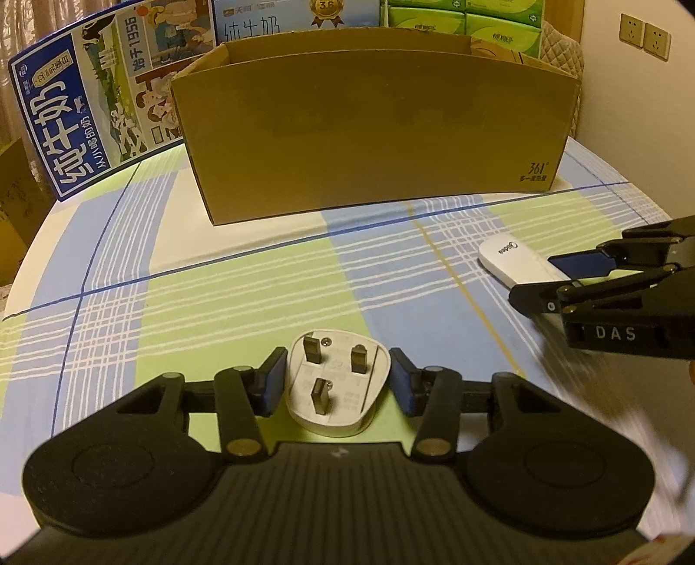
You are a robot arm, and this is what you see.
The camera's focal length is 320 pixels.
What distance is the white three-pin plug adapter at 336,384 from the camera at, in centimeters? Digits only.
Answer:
13.8
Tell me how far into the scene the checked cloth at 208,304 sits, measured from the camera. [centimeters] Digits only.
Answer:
19.9
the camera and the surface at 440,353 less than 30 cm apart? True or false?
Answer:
true
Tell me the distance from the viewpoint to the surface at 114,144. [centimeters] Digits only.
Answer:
32.1
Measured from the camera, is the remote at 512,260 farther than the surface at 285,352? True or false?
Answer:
true
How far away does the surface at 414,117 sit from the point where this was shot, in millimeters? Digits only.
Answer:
207
